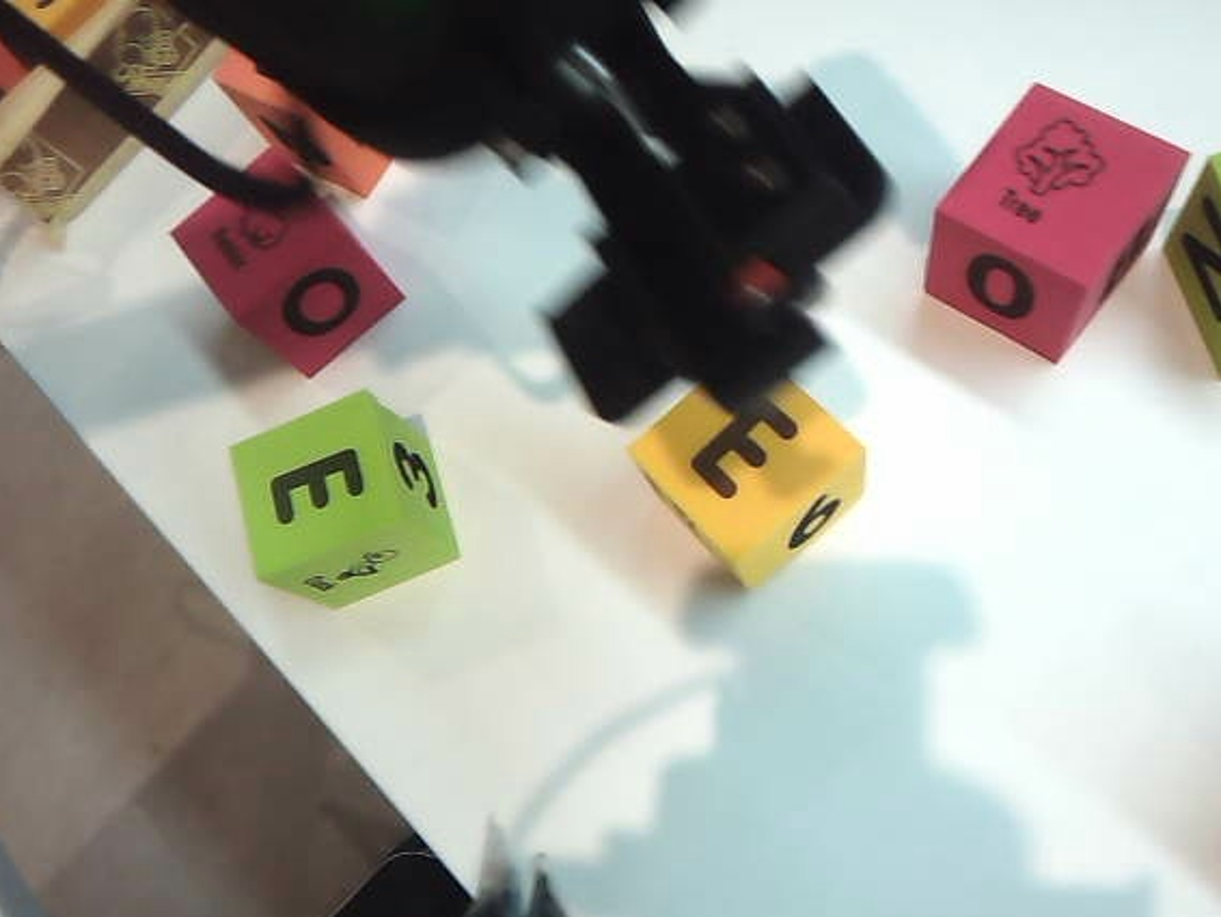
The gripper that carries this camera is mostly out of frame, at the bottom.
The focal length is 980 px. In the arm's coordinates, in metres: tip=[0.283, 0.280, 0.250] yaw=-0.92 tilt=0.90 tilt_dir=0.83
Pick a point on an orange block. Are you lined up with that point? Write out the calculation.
Orange block: pixel (311, 141)
Where the gripper would land, going straight down: (753, 870)
Gap right in the picture ~ -0.158 m
Gap up in the picture ~ 0.261 m
Picture right, in the arm's axes = (cos(yaw), sin(yaw)) = (cos(-0.92), sin(-0.92)) = (0.606, -0.796)
Picture up, in the arm's axes = (-sin(yaw), cos(yaw)) = (0.796, 0.606)
Move = gap right * picture right + gap up * picture up = -0.158 * (0.606, -0.796) + 0.261 * (0.796, 0.606) = (0.112, 0.284) m
New position = tip + move = (0.283, 0.280) + (0.112, 0.284) = (0.395, 0.564) m
Distance to move = sqrt(0.112**2 + 0.284**2) = 0.305 m
Lined up (within 0.02 m)? 0.305 >= 0.02, so no
